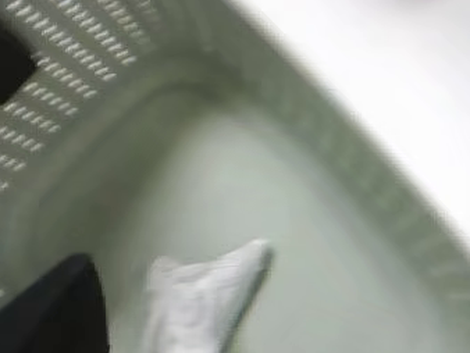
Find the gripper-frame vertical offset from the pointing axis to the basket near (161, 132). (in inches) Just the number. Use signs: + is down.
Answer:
2.1
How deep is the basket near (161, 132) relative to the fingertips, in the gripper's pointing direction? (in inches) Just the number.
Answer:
8.6
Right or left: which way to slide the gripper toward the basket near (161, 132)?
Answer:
left
